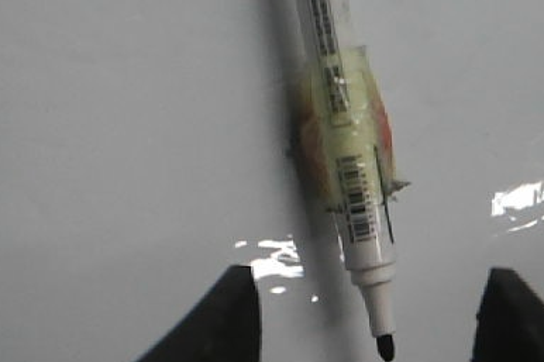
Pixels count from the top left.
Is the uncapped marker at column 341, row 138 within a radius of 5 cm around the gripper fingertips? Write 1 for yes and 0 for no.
0
